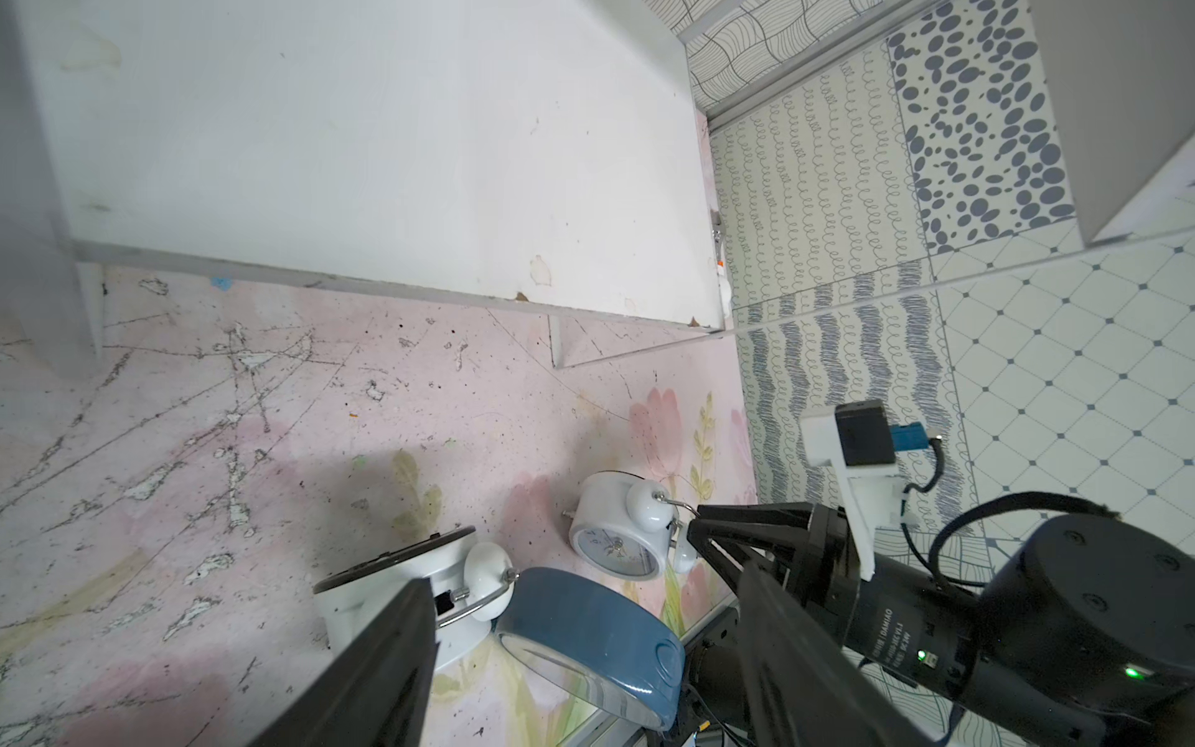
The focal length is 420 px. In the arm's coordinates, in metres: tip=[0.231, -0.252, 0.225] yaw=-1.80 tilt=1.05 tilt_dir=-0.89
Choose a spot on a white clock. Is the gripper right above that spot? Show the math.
White clock: at (624, 520)
Spot straight below the gripper: (311, 539)
Offset right in the image ≈ 0.184 m
Offset up in the image ≈ 0.006 m
Image right, in the arm's axes = (cos(yaw), sin(yaw)) = (cos(-1.80), sin(-1.80)) = (-0.227, -0.974)
Image up, in the arm's axes = (-sin(yaw), cos(yaw)) = (0.974, -0.227)
Move = offset right × image right + offset up × image up = 0.184 × (-0.227, -0.974) + 0.006 × (0.974, -0.227) = (-0.036, -0.181) m
New position = tip + move = (0.231, -0.252) + (-0.036, -0.181) = (0.195, -0.433) m
Length of the move = √((-0.036)² + (-0.181)²) = 0.185 m
Lined up (within 0.02 m)? 0.185 ≥ 0.02, so no
